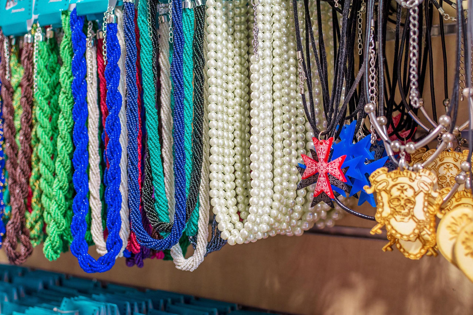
Depth order question: does the plastic star shape near (323,167) come after the white braided necklace near (93,145) going away from the camera? Answer yes or no. no
Work out how far the gold pendant charm near (405,210) is from the camera's viewpoint. Roughly is fine. Tell me briefly. Roughly 18 inches from the viewpoint.
Looking at this photo, what's the depth of the knotted rope cord near (84,152)? Roughly is fine. Tell me briefly. Somewhere near 24 inches.
Distance from camera: which is greater, the point at (471,220) or the green braided necklace near (64,158)? Tell me briefly. the green braided necklace near (64,158)
How far does the point at (241,57) lie from the point of view of this shot? Roughly is fine. Tell me briefly. Looks like 23 inches.
Give me the depth of the point at (33,12). Roughly is fine. Answer in a sentence. The camera is 26 inches from the point at (33,12).
